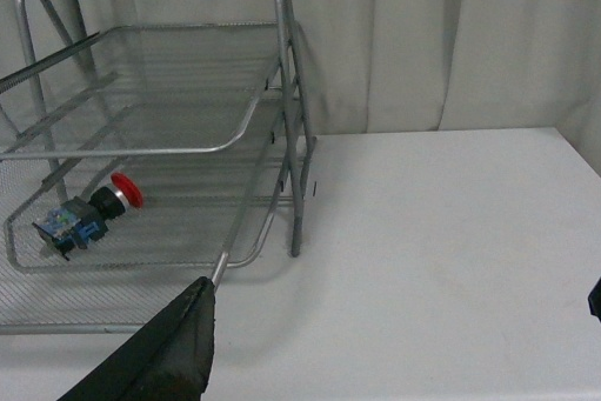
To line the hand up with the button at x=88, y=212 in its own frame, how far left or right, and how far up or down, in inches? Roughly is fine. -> To line the gripper up with the button at x=88, y=212 in its own frame, it should move 9 in to the left and 6 in down.
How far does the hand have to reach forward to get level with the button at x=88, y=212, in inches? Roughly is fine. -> To be level with the button at x=88, y=212, the gripper must still advance 9 in.
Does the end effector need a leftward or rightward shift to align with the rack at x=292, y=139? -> The side of the gripper that the rack at x=292, y=139 is on is the left.
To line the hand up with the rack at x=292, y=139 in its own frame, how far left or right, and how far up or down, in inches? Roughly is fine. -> To line the gripper up with the rack at x=292, y=139 in its own frame, it should move 3 in to the left and 6 in down.
